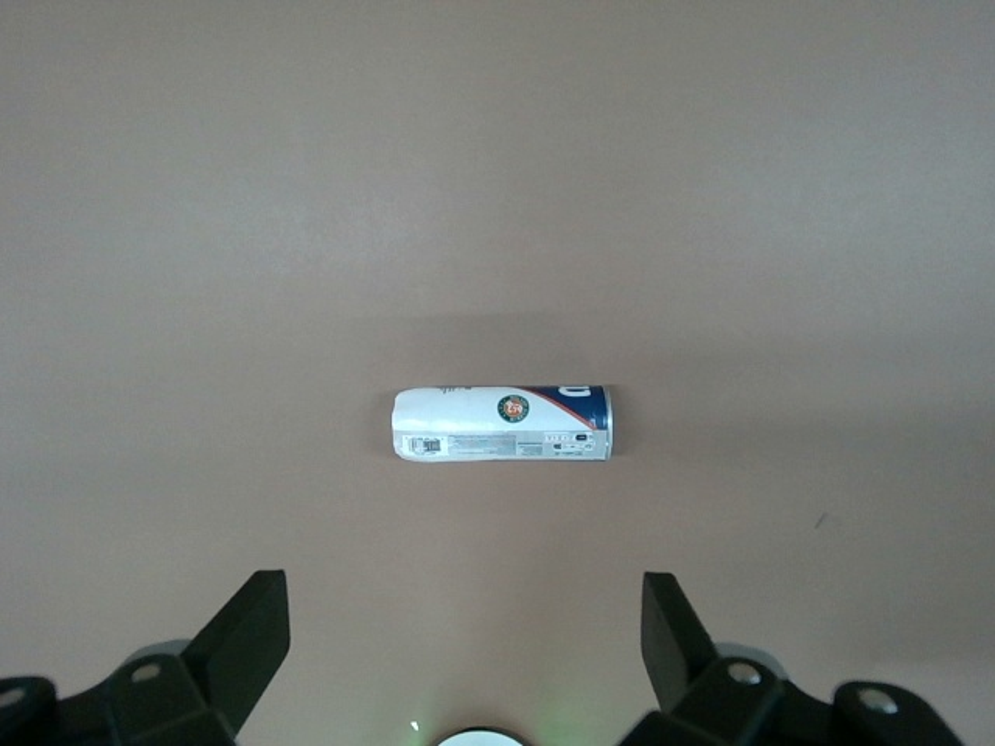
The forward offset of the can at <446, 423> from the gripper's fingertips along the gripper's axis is 0.408 m.
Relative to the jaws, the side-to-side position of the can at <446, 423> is 0.043 m to the left.
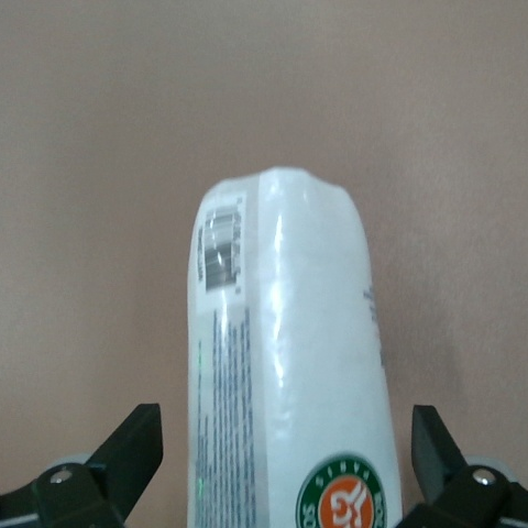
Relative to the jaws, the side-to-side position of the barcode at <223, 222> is 0.020 m to the left.
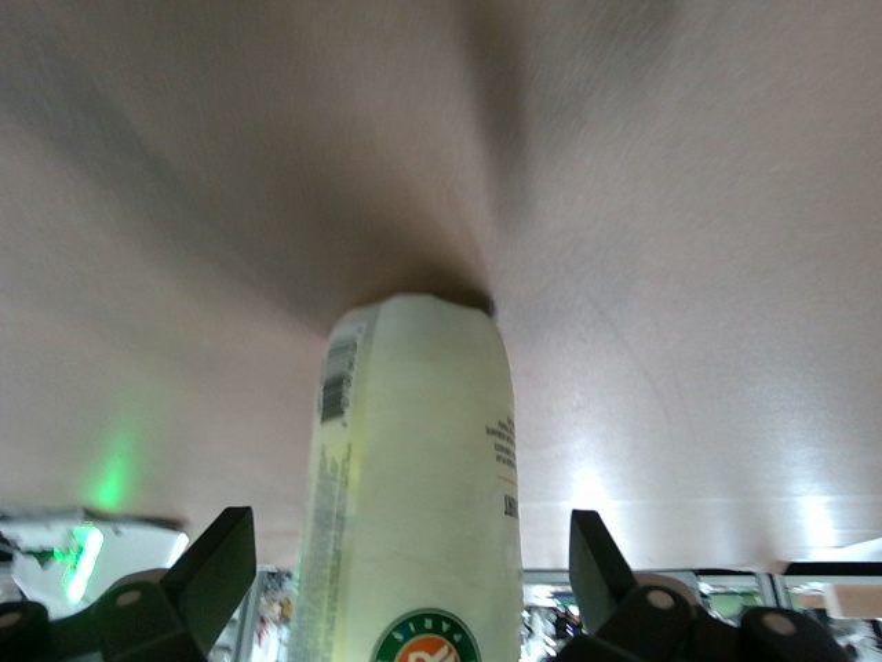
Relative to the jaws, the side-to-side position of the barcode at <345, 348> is 0.025 m to the left.
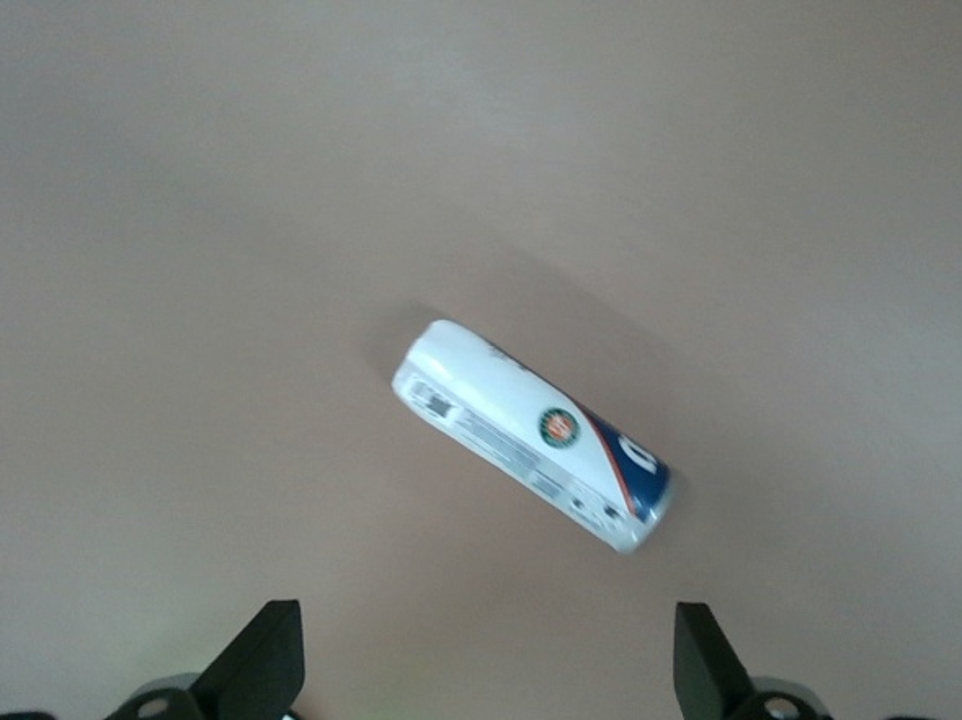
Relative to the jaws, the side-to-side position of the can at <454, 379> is 0.040 m to the left.
